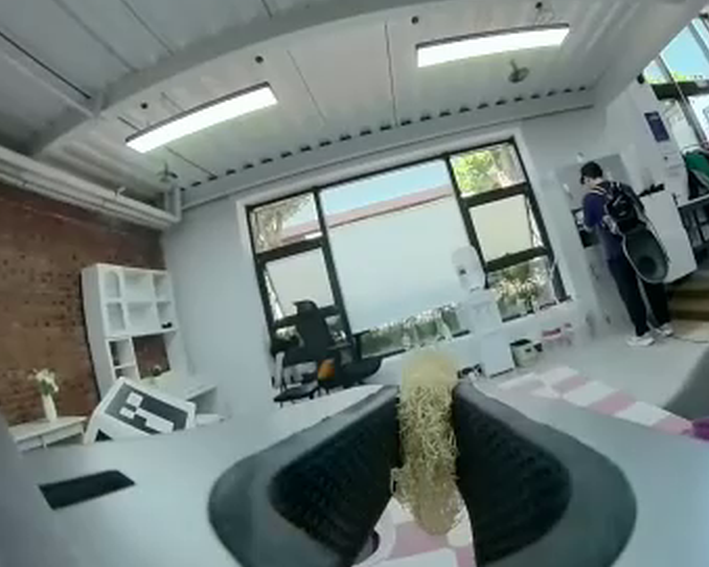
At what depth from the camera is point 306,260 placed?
3895mm

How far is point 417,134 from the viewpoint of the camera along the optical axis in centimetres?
328.7

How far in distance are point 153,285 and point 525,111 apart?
4.714 metres

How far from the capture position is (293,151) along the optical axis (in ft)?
11.518

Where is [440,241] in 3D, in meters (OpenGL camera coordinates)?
(0.992, 0.480, -3.572)

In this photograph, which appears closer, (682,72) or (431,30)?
(431,30)

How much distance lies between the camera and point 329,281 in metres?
3.829

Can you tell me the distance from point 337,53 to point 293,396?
3.014 meters

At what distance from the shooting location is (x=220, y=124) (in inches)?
105.47

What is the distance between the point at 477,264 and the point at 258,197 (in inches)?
106.80

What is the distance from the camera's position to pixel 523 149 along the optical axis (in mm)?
3174

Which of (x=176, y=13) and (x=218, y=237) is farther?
(x=218, y=237)

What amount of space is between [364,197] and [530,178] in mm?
2054

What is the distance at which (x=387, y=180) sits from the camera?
12.162ft

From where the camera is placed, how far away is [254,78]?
7.102ft

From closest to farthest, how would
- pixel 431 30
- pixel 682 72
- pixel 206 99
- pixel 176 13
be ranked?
1. pixel 176 13
2. pixel 431 30
3. pixel 206 99
4. pixel 682 72

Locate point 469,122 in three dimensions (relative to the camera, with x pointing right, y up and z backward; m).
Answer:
(1.281, 1.860, -3.161)
